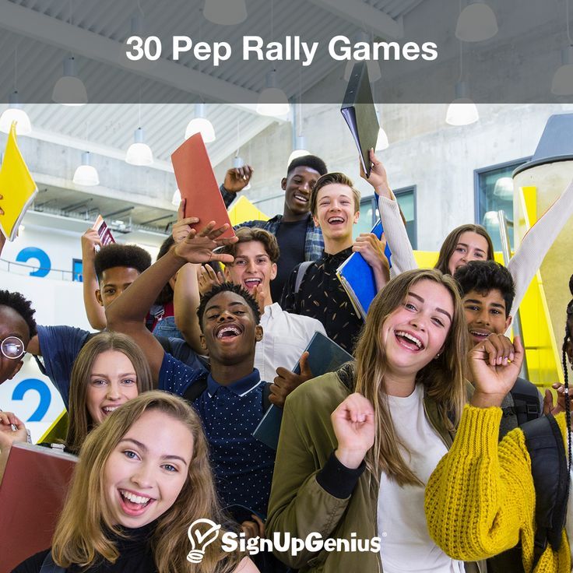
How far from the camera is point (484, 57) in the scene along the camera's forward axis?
37.0 feet

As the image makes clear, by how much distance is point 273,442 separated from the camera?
6.23 ft

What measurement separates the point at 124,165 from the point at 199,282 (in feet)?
43.4

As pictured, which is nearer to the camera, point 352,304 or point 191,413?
point 191,413

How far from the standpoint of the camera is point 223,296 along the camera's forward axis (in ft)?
7.81

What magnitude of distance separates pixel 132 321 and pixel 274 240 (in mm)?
846

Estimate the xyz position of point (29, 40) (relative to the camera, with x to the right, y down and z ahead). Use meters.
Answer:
(-3.90, -3.75, 11.03)

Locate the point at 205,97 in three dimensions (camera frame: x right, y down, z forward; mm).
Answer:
(-1515, -3515, 13508)

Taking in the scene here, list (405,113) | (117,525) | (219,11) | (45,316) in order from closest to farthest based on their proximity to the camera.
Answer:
(117,525) < (219,11) < (45,316) < (405,113)

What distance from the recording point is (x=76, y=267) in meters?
15.0

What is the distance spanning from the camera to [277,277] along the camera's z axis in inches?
128

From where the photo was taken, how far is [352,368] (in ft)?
6.05

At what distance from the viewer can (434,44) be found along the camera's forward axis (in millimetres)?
12055

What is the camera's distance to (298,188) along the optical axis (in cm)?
350

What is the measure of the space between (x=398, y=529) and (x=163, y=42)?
11102 mm

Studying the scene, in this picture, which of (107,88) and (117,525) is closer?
(117,525)

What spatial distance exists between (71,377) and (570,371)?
2912mm

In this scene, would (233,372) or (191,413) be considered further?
(233,372)

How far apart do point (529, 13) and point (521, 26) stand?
0.21 meters

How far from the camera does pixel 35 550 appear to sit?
1.65m

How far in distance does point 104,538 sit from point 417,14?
12273 millimetres

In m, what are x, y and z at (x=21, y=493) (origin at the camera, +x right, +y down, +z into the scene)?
(-0.61, 0.47, 1.66)

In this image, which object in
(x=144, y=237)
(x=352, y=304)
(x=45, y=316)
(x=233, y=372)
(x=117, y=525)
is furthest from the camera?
(x=144, y=237)
